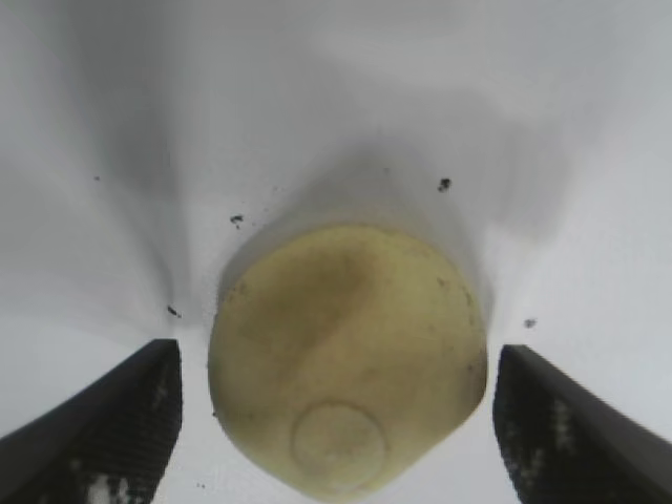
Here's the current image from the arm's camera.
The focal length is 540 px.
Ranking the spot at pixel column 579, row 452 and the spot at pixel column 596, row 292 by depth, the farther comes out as the spot at pixel column 596, row 292.
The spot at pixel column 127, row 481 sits 9 cm from the camera.
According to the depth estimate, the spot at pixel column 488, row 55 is 11 cm from the camera.
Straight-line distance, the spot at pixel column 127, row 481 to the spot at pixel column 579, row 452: 8 cm.
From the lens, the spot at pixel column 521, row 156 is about 12 cm away.
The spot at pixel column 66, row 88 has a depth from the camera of 11 cm.
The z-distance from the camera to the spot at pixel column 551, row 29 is 11 cm.
